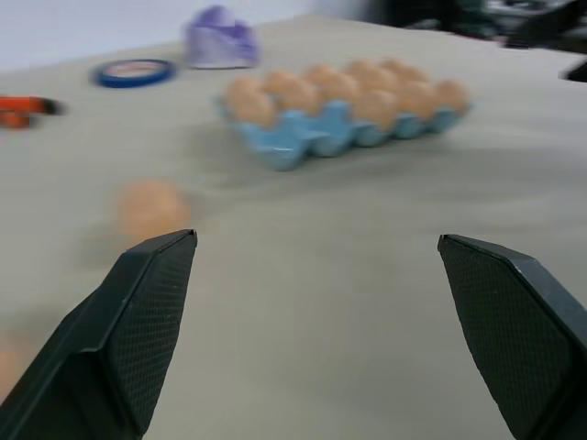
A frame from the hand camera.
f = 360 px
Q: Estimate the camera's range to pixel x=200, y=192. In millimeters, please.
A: 267 mm
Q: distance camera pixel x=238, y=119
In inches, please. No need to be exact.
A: 13 in
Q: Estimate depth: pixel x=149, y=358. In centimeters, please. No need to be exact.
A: 7 cm
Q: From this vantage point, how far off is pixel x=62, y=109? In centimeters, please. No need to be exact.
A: 41 cm
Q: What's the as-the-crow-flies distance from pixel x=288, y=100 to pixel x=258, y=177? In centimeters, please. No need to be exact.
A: 8 cm
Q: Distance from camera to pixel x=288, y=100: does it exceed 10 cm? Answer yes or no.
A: Yes
